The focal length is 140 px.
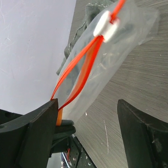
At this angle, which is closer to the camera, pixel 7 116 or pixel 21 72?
pixel 7 116

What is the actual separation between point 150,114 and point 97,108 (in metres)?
0.168

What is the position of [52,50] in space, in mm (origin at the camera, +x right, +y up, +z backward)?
(-159, 171, -706)

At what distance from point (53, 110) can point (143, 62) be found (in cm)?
20.8

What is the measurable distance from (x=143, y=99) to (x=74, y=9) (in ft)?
1.877

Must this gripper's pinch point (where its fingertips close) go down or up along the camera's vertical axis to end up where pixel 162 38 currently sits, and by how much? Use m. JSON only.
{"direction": "up", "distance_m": 0.100}

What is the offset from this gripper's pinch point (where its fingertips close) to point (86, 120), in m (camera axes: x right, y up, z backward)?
(0.004, -0.095, -0.285)

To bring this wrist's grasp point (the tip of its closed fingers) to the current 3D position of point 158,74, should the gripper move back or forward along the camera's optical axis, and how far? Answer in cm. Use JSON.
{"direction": "forward", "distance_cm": 8.3}

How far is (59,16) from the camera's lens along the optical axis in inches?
26.78

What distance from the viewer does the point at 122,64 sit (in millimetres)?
316

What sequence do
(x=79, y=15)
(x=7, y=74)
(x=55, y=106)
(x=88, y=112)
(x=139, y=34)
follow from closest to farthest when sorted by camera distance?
(x=55, y=106)
(x=139, y=34)
(x=88, y=112)
(x=79, y=15)
(x=7, y=74)

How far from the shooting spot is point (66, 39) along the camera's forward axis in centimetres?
72.0

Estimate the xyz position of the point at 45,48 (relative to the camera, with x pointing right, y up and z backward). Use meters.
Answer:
(-0.191, 0.178, -0.689)

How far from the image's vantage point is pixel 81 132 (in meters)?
0.454

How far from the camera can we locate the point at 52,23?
0.674m

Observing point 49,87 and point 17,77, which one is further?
point 49,87

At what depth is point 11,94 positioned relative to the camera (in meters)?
0.680

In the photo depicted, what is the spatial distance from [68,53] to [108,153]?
0.350 metres

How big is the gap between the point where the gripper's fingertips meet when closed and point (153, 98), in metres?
0.147

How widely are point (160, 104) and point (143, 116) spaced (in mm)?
156

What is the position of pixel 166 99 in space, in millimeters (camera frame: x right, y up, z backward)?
(133, -25, -216)

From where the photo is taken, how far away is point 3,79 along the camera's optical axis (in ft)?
2.122

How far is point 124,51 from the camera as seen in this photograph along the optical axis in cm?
30.1

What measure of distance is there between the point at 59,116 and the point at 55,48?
59.8 centimetres

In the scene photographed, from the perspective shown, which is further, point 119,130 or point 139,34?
point 119,130

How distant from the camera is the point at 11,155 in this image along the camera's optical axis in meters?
0.064

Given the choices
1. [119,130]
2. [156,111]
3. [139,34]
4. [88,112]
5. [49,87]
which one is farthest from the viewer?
[49,87]
